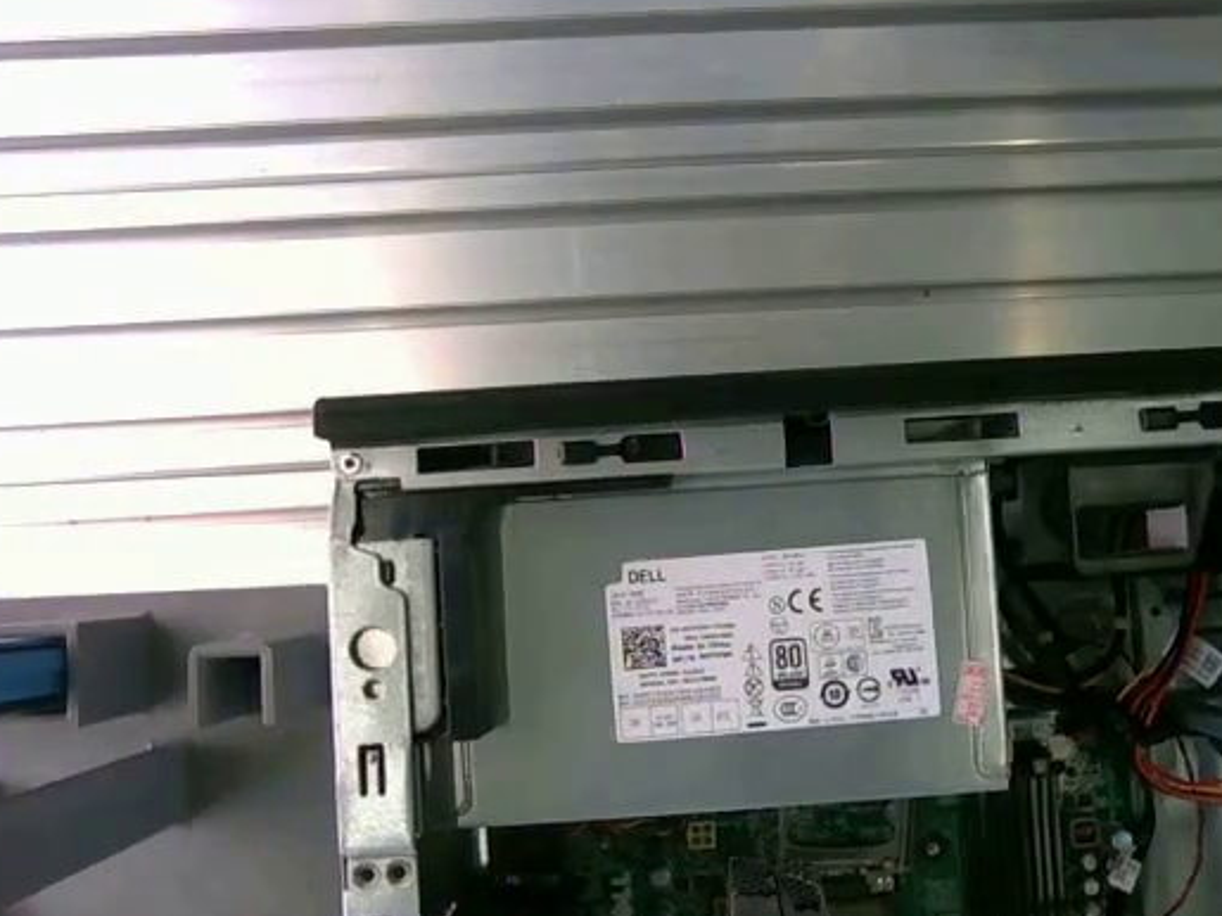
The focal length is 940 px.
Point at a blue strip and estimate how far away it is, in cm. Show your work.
Pixel: (13, 670)
Edges: (14, 640), (19, 713)
Size in the image = √((19 − 14)² + (713 − 640)²) = 73 px
Physical size ≈ 2.5 cm
Distance from the camera = focal length × physical size / size in the image = 940 × 2.5 / 73 = 32.2 cm
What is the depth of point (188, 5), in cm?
38.2
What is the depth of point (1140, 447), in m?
0.218
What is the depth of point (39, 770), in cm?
36.3
